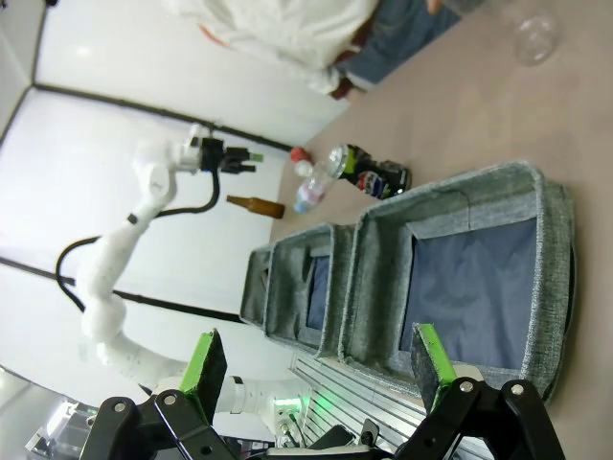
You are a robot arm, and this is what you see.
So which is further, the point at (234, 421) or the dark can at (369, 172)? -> point at (234, 421)
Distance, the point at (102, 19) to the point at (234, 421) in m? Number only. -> 1.857
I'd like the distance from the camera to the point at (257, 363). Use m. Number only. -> 1.566
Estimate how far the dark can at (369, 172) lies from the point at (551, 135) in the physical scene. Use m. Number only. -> 0.280
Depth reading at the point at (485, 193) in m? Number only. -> 0.348
